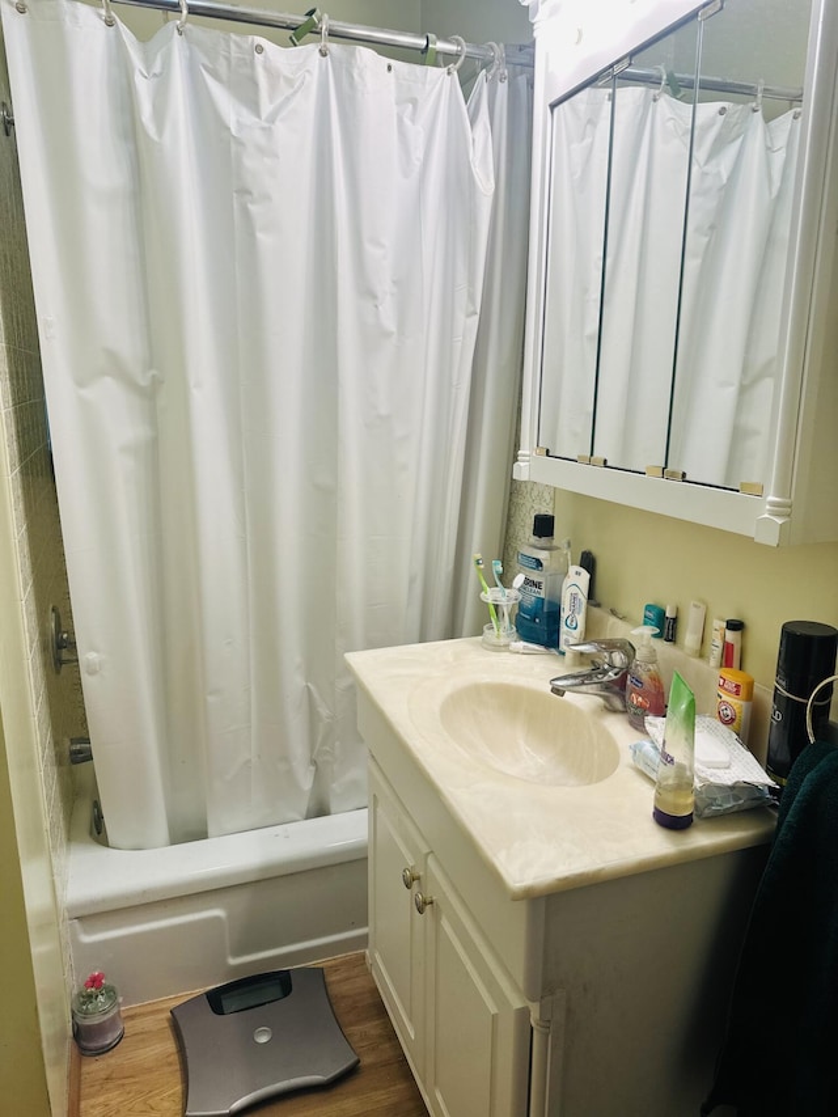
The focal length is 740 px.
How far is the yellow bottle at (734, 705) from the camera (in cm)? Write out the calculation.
Edge pixels: (748, 674), (740, 740)
Physical span parallel to the image plane ≈ 9.6 cm
Apparent span = √((748 - 740)² + (740 - 674)²) = 66 px
Distance from the camera = focal length × physical span / apparent span = 740 × 9.6 / 66 = 107.6 cm
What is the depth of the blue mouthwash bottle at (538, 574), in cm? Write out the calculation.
Edge pixels: (543, 513), (540, 647)
Physical span parallel to the image plane ≈ 27.4 cm
Apparent span = √((543 - 540)² + (647 - 513)²) = 134 px
Distance from the camera = focal length × physical span / apparent span = 740 × 27.4 / 134 = 151.3 cm
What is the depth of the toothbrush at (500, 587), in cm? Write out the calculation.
Edge pixels: (496, 559), (507, 627)
Physical span parallel to the image plane ≈ 14.5 cm
Apparent span = √((507 - 496)² + (627 - 559)²) = 69 px
Distance from the camera = focal length × physical span / apparent span = 740 × 14.5 / 69 = 155.5 cm
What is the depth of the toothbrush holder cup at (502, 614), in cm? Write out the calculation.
Edge pixels: (497, 587), (497, 649)
Physical span parallel to the image plane ≈ 13.1 cm
Apparent span = 649 - 587 = 62 px
Distance from the camera = focal length × physical span / apparent span = 740 × 13.1 / 62 = 156.4 cm
